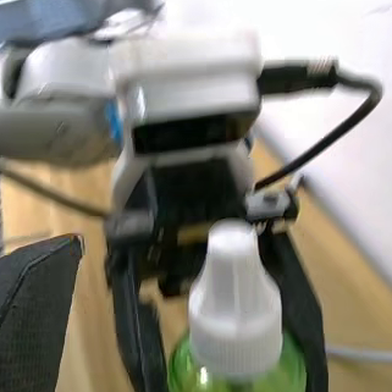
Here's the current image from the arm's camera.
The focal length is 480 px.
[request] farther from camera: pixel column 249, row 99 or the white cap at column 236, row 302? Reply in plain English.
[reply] Checking pixel column 249, row 99 against the white cap at column 236, row 302, the farther from the camera turns out to be pixel column 249, row 99.
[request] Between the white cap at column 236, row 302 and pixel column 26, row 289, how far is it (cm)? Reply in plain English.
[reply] The actual distance between pixel column 26, row 289 and the white cap at column 236, row 302 is close to 5.9 cm.
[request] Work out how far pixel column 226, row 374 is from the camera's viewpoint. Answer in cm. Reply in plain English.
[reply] Pixel column 226, row 374 is at a depth of 12.9 cm.
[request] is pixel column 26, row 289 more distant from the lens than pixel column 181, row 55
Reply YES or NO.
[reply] NO
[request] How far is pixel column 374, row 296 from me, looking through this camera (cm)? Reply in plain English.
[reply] Pixel column 374, row 296 appears at a camera distance of 37.3 cm.
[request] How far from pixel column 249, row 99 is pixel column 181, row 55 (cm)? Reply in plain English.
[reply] The actual distance between pixel column 181, row 55 and pixel column 249, row 99 is close to 2.5 cm.
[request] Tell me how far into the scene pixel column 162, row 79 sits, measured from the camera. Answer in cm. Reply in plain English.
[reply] The camera's distance to pixel column 162, row 79 comes out to 14.4 cm.
